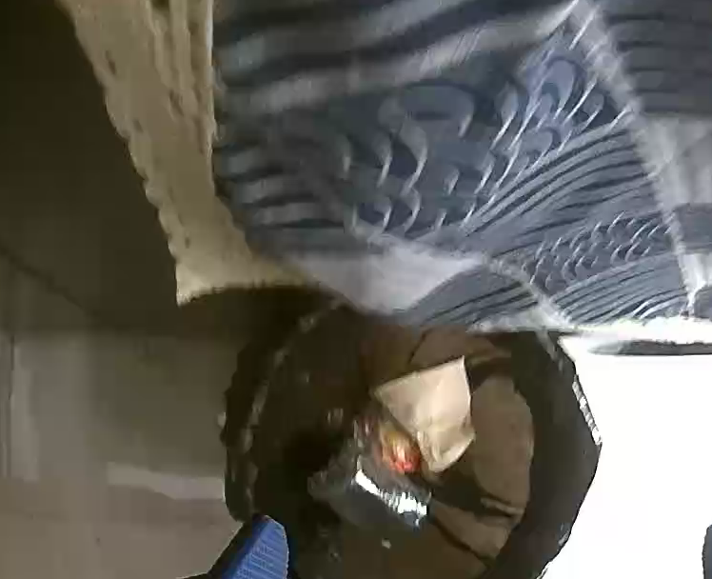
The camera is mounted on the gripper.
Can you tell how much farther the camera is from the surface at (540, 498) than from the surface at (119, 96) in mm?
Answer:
Along the depth axis, the surface at (540, 498) lies beyond the surface at (119, 96) by 264 mm.
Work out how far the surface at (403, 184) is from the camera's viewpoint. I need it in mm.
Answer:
The distance from the camera to the surface at (403, 184) is 124 mm.
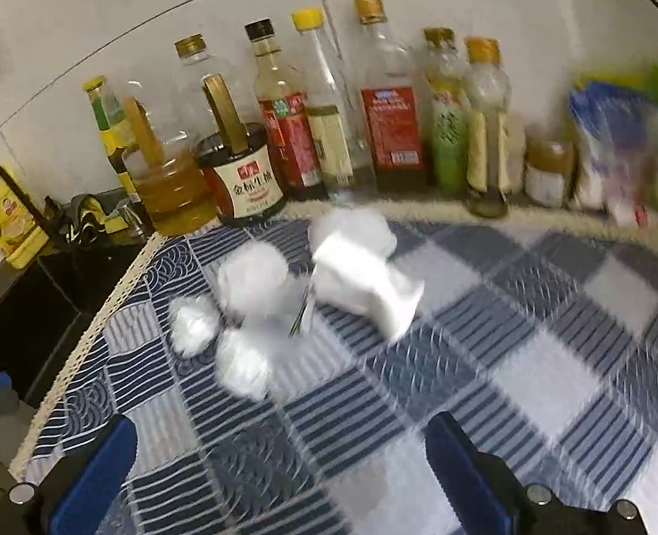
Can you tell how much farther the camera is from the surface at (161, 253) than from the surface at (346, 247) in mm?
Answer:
Along the depth axis, the surface at (161, 253) lies beyond the surface at (346, 247) by 197 mm.
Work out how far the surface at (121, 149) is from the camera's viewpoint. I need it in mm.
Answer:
The distance from the camera to the surface at (121, 149) is 484 mm.
